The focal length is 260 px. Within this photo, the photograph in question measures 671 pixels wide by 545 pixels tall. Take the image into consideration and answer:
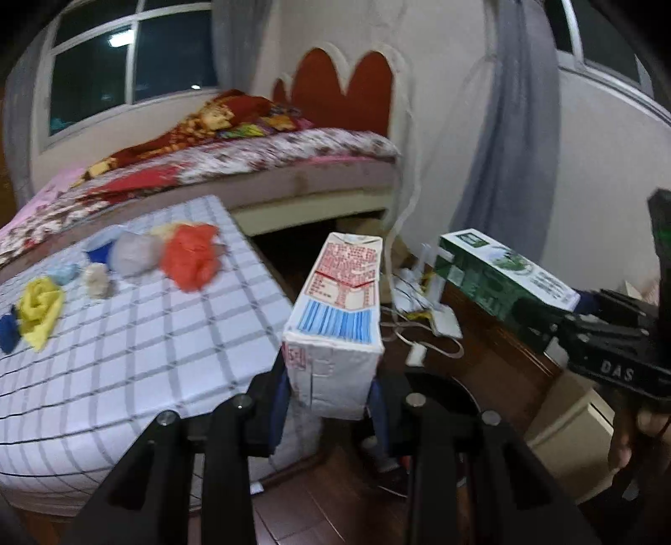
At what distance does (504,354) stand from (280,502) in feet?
2.697

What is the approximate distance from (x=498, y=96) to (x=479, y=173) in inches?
9.27

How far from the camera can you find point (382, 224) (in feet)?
3.497

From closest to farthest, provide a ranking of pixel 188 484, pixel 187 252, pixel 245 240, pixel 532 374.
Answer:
pixel 188 484 < pixel 187 252 < pixel 245 240 < pixel 532 374

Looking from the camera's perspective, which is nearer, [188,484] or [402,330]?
[188,484]

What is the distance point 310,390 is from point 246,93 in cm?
225.1

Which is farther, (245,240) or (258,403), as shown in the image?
(245,240)

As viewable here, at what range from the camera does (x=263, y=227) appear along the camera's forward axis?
30.60 inches

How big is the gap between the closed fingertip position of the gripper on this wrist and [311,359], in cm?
4.0

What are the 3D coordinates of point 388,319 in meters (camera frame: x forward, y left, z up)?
(0.864, -0.210, -0.114)

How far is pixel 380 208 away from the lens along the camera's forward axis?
1034mm

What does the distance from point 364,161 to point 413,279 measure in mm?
502

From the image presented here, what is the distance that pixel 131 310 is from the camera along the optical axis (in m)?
0.232

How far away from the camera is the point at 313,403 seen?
104 mm

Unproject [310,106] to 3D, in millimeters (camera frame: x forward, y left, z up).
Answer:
(1251, 103, 1066)

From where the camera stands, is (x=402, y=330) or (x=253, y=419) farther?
(x=402, y=330)

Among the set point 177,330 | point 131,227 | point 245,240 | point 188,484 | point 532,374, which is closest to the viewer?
point 188,484

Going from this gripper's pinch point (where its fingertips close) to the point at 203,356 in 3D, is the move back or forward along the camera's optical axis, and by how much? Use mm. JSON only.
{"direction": "forward", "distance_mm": 61}

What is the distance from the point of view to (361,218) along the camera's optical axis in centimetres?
104.2

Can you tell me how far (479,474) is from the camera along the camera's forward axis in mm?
46

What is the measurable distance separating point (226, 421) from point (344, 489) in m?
0.541

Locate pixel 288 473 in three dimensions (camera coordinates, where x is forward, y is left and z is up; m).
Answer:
(0.392, 0.075, -0.357)

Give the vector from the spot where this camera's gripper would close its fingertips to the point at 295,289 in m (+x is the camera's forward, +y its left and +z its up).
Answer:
(0.850, 0.122, 0.020)

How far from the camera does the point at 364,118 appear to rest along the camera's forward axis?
0.961 meters

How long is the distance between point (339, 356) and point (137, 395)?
0.184 m

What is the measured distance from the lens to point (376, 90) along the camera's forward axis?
33.02 inches

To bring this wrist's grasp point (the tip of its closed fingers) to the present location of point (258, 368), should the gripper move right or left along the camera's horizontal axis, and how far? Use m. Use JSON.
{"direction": "left", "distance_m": 0.053}
